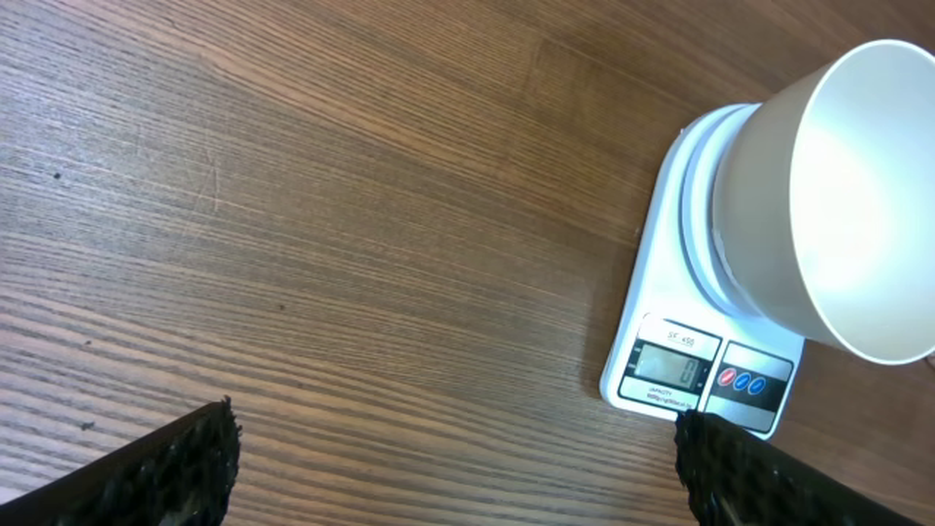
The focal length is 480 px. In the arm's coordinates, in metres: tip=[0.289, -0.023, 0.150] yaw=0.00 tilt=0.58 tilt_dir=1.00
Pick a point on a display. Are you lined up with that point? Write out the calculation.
Display: at (663, 366)
Spot straight below the gripper: (362, 335)
Error right in the picture: about 0.183 m
Error up in the picture: about -0.024 m
Picture right, in the arm's axes = (cos(yaw), sin(yaw)) = (cos(0.00), sin(0.00)) = (1.000, 0.000)
Picture up, in the arm's axes = (-sin(yaw), cos(yaw)) = (0.000, 1.000)
Move = error right * picture right + error up * picture up = 0.183 * (1.000, 0.000) + (-0.024) * (0.000, 1.000) = (0.183, -0.024) m
Target = tip + move = (0.289, -0.023) + (0.183, -0.024) = (0.472, -0.047) m
Distance to move = sqrt(0.183^2 + (-0.024)^2) = 0.185 m
Lined up (within 0.02 m)? 0.185 >= 0.02, so no
